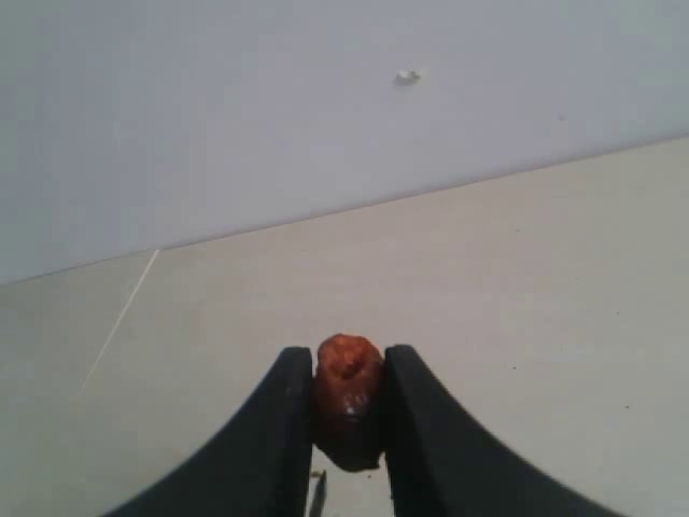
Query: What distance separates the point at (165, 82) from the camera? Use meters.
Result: 0.496 m
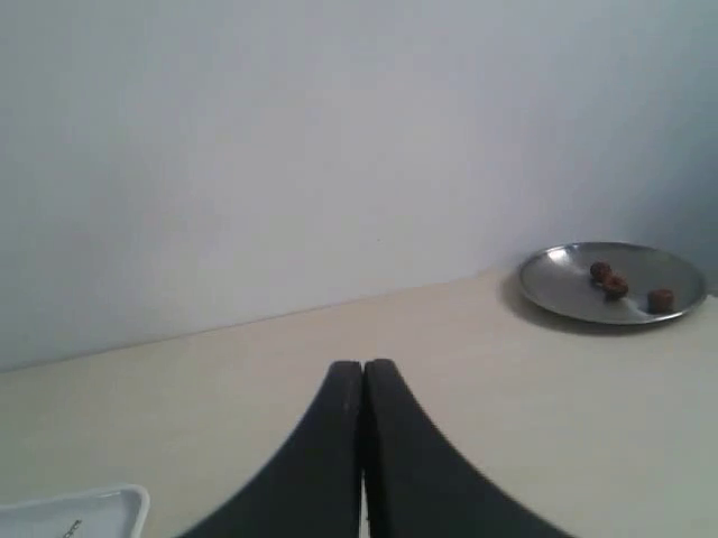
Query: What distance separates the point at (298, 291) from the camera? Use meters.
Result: 0.712 m
